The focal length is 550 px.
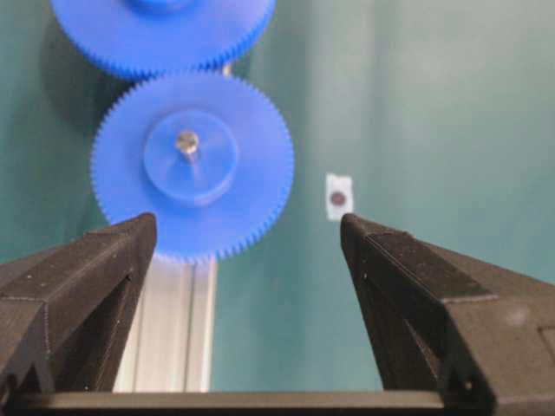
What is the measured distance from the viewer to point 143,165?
0.336m

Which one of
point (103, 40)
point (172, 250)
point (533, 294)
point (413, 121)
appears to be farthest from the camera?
point (413, 121)

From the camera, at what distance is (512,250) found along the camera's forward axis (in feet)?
1.248

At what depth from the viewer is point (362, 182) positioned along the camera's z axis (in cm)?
39.4

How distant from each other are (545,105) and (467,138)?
68 mm

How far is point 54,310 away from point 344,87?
1.148 ft

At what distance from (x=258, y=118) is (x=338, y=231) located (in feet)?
0.322

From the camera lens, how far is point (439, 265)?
4.47 inches

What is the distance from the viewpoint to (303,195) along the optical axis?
39.0 cm

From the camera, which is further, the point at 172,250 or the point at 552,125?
the point at 552,125

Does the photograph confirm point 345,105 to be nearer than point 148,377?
No

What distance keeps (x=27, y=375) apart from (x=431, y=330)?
71mm

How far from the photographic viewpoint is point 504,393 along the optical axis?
3.18 inches

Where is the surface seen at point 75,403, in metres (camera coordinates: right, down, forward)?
(-0.031, 0.032, 0.088)

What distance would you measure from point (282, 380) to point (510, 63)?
0.964 ft

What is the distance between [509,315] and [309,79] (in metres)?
0.345

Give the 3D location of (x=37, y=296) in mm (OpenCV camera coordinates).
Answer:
(-41, 16, 98)

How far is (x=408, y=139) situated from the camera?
1.326 feet

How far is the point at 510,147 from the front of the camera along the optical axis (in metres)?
0.404

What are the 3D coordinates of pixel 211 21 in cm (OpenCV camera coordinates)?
(-3.8, -12.3, 36.9)

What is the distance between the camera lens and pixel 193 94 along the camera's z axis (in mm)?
352

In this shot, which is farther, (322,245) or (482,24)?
(482,24)

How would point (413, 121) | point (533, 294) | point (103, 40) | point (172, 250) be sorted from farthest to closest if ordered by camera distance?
point (413, 121) → point (103, 40) → point (172, 250) → point (533, 294)
